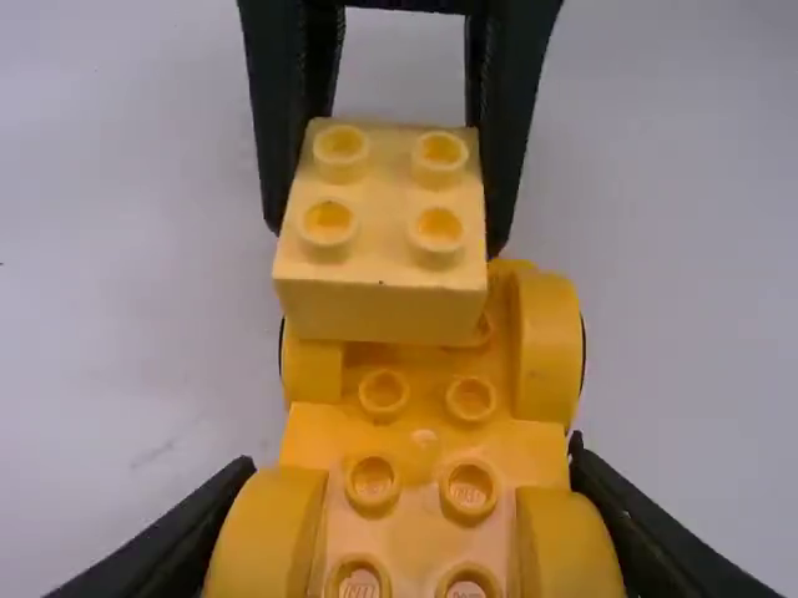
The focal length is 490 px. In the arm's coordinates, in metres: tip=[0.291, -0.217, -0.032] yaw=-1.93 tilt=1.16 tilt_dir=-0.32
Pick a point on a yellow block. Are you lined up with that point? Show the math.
Yellow block: at (380, 256)
Where the gripper would land, going straight down: (412, 480)
Error right in the image ≈ 0.000 m
Error up in the image ≈ 0.018 m
Image right, in the arm's axes = (cos(yaw), sin(yaw)) = (cos(-1.93), sin(-1.93)) = (-0.352, -0.936)
Image up, in the arm's axes = (-sin(yaw), cos(yaw)) = (0.936, -0.352)
Move = error right · image right + error up · image up = 0.000 · (-0.352, -0.936) + 0.018 · (0.936, -0.352) = (0.017, -0.006) m
Goal = tip + move = (0.291, -0.217) + (0.017, -0.006) = (0.308, -0.223) m
Length of the move = √(0.017² + (-0.006)²) = 0.018 m
Lined up (within 0.02 m)? 0.018 < 0.02, so yes
